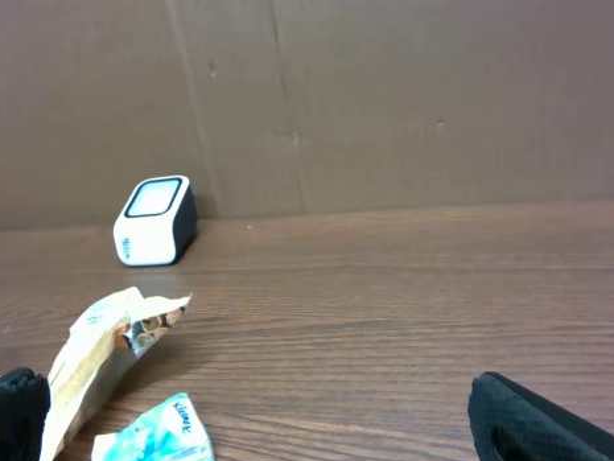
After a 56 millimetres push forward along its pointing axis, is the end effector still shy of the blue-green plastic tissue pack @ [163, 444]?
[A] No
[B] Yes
B
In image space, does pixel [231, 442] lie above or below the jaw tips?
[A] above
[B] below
B
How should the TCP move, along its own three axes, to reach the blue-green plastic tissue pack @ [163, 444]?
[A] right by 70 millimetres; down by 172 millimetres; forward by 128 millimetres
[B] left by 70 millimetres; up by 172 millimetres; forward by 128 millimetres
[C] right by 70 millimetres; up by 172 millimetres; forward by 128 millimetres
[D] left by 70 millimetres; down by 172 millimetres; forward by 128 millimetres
D
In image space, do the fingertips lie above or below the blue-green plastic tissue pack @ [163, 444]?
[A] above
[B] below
A
